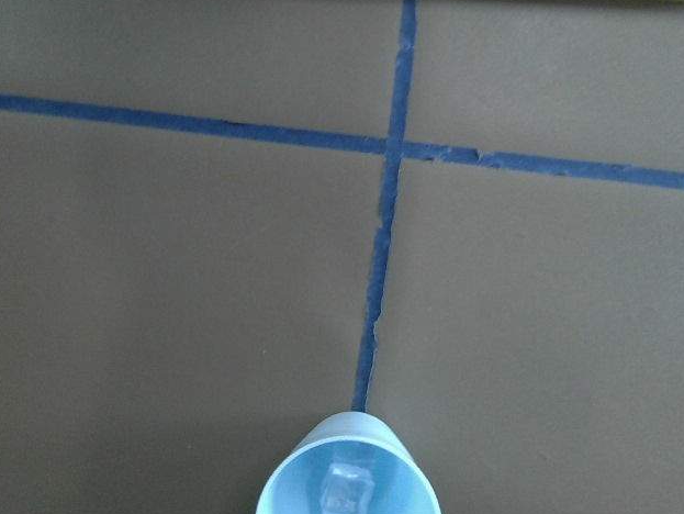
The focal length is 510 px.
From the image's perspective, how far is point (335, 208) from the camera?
11.73 inches

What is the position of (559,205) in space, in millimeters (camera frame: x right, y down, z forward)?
(126, -30, 293)

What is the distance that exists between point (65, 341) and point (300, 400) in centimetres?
14.3

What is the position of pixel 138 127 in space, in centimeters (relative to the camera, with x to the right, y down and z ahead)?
(-12.2, -7.7, 30.4)

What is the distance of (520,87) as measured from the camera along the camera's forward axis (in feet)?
0.973

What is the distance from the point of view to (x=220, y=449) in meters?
0.294

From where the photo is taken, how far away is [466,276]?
0.963 feet

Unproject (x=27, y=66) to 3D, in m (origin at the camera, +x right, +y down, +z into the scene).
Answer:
(-0.191, -0.116, 0.308)

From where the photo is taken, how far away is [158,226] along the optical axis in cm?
30.1

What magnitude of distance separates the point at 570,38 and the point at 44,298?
1.137 feet

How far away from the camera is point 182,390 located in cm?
29.7

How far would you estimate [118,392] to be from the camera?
0.978ft

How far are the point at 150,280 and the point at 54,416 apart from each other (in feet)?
0.321

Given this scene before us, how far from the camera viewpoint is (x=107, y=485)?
0.971ft

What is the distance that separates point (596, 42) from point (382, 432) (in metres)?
0.253

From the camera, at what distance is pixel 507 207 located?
0.965 ft

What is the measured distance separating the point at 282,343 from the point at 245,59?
170 millimetres

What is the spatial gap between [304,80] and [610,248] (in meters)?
0.204
